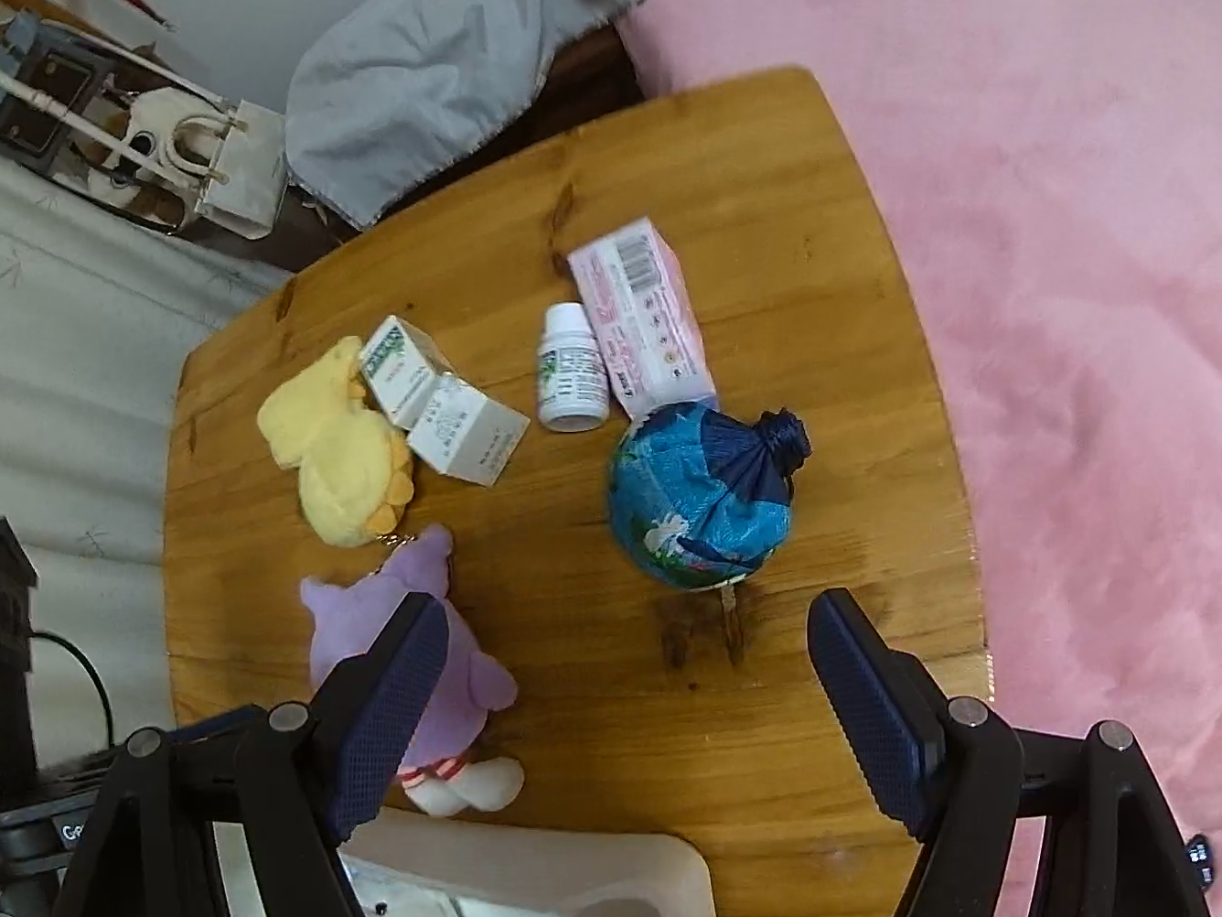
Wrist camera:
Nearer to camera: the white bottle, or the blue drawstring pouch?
The blue drawstring pouch is nearer the lens.
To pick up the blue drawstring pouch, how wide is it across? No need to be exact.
Roughly 7 cm.
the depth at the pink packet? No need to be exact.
Roughly 23 cm from the viewpoint.
